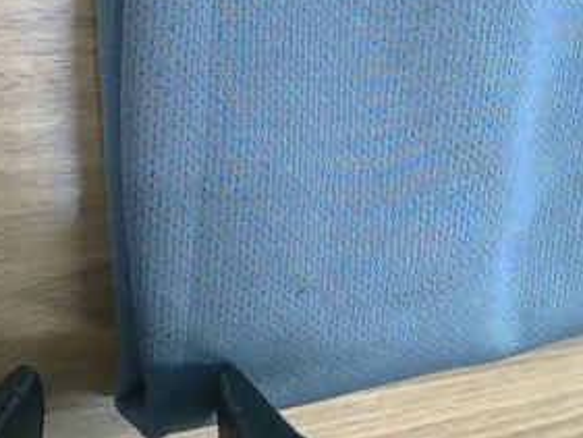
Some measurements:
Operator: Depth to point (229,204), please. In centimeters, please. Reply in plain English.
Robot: From the viewpoint of this photo, point (229,204) is 14.9 centimetres away.
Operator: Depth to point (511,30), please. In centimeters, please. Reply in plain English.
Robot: From the viewpoint of this photo, point (511,30) is 17.1 centimetres away.
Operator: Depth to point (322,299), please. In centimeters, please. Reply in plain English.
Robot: From the viewpoint of this photo, point (322,299) is 16.3 centimetres away.
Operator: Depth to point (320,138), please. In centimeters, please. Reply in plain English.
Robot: From the viewpoint of this photo, point (320,138) is 15.7 centimetres away.
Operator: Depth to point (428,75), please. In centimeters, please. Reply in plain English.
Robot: From the viewpoint of this photo, point (428,75) is 16.5 centimetres away.
